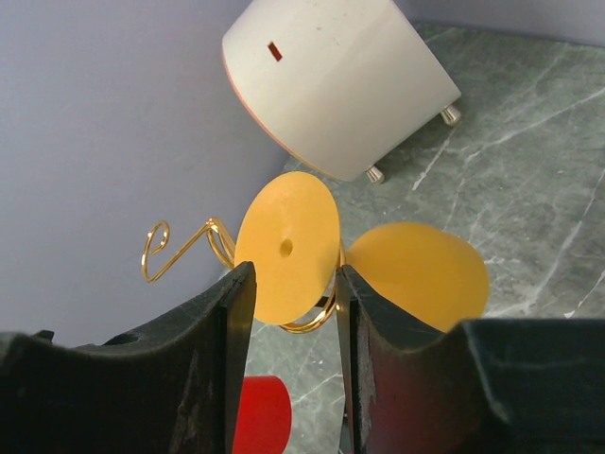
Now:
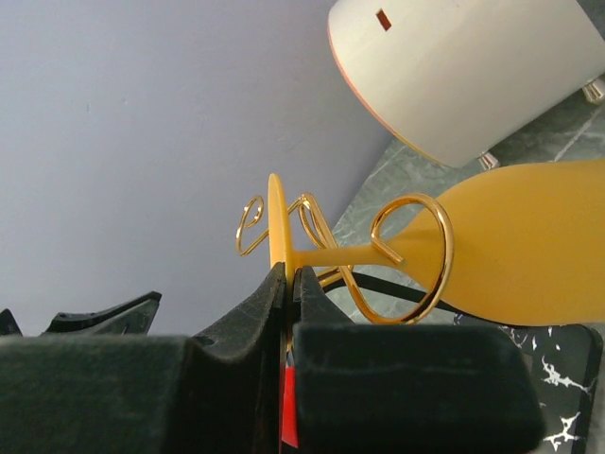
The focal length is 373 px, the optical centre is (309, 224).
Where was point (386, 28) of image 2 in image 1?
[277, 59]
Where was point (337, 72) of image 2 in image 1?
[232, 93]
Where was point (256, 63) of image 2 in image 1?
[149, 83]
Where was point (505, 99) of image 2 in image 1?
[382, 122]
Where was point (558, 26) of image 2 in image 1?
[416, 64]
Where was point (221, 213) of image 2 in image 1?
[119, 237]
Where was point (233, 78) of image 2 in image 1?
[125, 97]
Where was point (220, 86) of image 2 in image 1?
[110, 106]
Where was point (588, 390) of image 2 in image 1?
hidden
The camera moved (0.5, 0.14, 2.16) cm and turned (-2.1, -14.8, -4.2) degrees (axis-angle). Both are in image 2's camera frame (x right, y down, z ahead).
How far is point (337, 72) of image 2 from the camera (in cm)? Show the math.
In image 1: (232, 93)
Lens distortion: small
Corrected for the turn = (232, 93) rotated by (2.1, 14.8, 4.2) degrees = (339, 78)
Shift in y = 78 - 72 = 6 px, too small to triangulate
Depth ≈ 60.3 cm
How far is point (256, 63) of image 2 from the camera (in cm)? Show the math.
In image 1: (149, 83)
Lens distortion: small
Corrected for the turn = (149, 83) rotated by (2.1, 14.8, 4.2) degrees = (263, 70)
Shift in x = 263 - 256 = 7 px, too small to triangulate
Depth ≈ 56.4 cm
